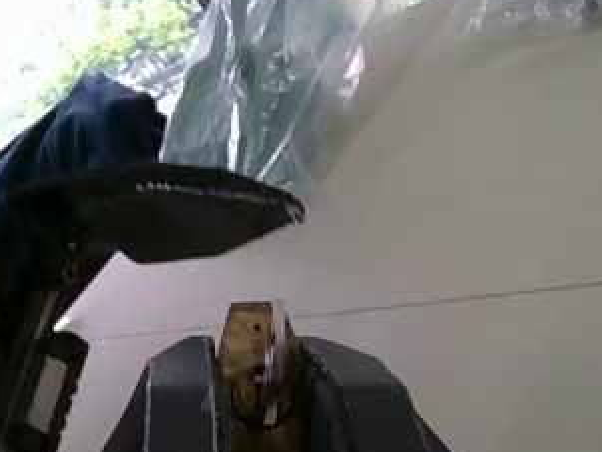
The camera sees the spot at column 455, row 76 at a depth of 0.496 m.
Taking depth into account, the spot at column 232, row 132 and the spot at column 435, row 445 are 0.467 m apart.
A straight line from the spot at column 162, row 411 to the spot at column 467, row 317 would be 0.254 m long.
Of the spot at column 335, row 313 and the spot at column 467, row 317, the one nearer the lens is the spot at column 467, row 317.
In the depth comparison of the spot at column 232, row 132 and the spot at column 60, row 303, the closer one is the spot at column 60, row 303.
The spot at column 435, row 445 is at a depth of 0.074 m.
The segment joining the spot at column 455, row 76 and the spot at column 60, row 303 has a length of 0.364 m.
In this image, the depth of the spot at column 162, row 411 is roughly 0.075 m.
